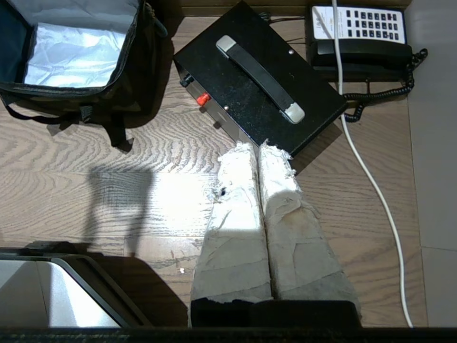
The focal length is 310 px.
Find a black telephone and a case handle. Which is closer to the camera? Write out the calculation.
Black telephone: at (374, 48), depth ~ 61.5 cm
Case handle: at (231, 49), depth ~ 53.1 cm
Comparison: 53.1 < 61.5
Closer to the camera: case handle
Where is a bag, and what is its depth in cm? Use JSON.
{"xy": [59, 54], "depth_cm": 69.7}
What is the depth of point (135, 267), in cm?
62.3
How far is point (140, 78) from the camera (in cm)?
59.1
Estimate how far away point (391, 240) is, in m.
0.635
